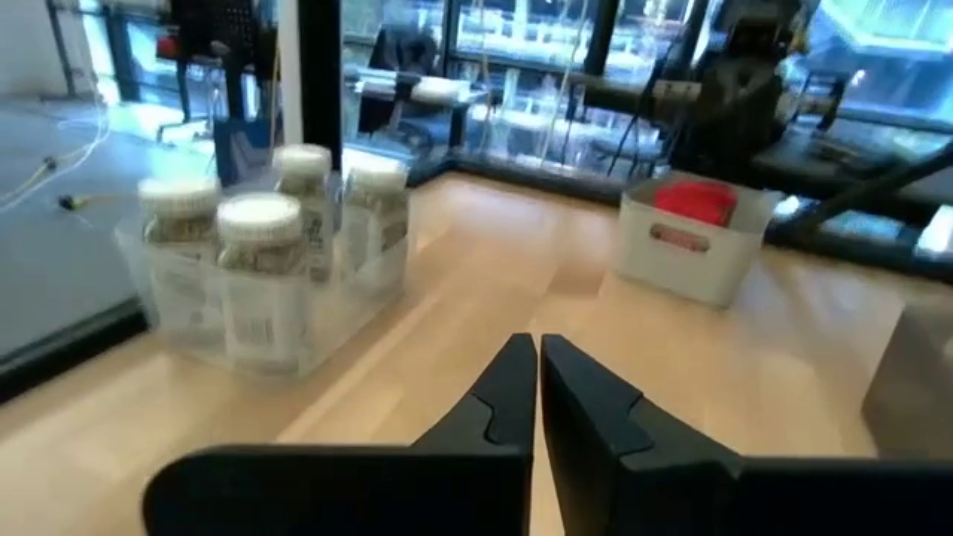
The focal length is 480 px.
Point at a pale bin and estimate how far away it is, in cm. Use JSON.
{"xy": [670, 268], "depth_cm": 48.1}
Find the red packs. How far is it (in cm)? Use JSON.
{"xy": [693, 201], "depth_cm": 48.5}
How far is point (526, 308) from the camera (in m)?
0.432
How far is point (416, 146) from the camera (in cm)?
332.4
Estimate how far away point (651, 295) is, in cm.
48.6
